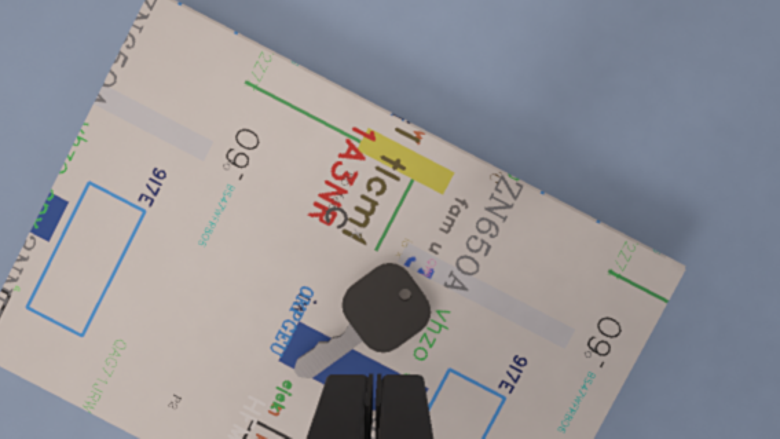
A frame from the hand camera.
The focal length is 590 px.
Should you shift left or right to be lined up with the point at (683, 399)?
Answer: Should be right.
Of the book and the key, which is nearer to your fingertips?
Answer: I'd say the key.
What translation of the gripper, in its own frame, lands the fingertips on the point at (623, 14)? Roughly is fine.
Answer: Approximately 9 centimeters to the right, 11 centimeters up and 7 centimeters forward.
Would lining up on the point at (46, 30) mean heading right? Answer yes or no.
Answer: no
how much up/down does the arm need to go, in the gripper's frame, to face the point at (46, 30) straight on
Roughly is fine.
Answer: The point at (46, 30) is 10 centimeters up.
how about the point at (683, 399), up or down from the tool axis in the gripper cam?
Answer: Move down in the image.
Given the gripper's current pointing direction, how far ahead of the fingertips is the point at (683, 399)? Roughly is fine.
Answer: The point at (683, 399): 7 centimeters.
